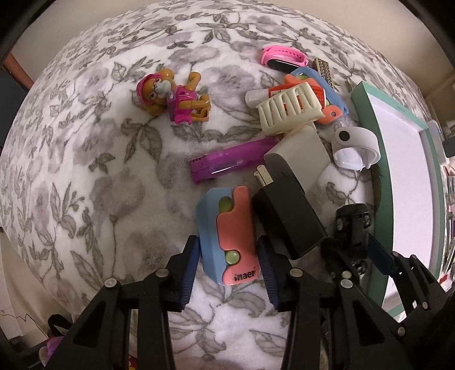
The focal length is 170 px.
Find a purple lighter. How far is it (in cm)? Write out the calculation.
Position in the image: (213, 165)
Edges: (232, 147), (238, 169)
Size in pixels = sqrt((238 - 232)^2 + (169 - 147)^2) = 23 px
Real size ≈ 1.9 cm
Distance = focal length * real size / size in pixels = 170 * 1.9 / 23 = 14.0 cm
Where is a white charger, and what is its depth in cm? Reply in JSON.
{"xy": [301, 156], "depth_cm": 11.4}
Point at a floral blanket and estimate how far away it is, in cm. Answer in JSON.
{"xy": [100, 195], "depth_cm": 13.8}
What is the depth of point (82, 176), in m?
0.141
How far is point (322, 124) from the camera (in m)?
0.155
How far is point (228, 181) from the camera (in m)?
0.143
